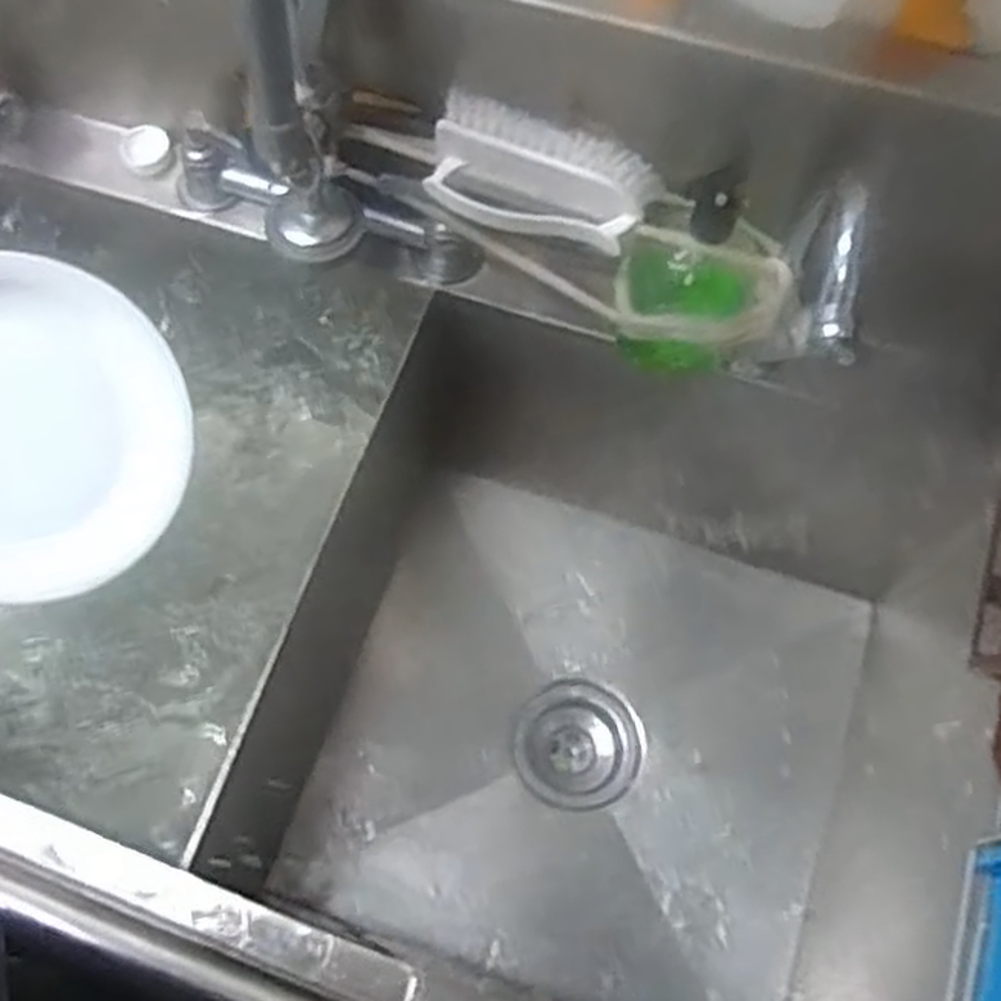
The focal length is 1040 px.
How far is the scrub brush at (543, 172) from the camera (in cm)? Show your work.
Opposite edges: (438, 119), (662, 194)
Actual span across the view: about 15.0 cm
Apparent span = sqrt((662 - 438)^2 + (194 - 119)^2) = 236 px
Depth = focal length * actual span / apparent span = 1040 * 15.0 / 236 = 66.1 cm
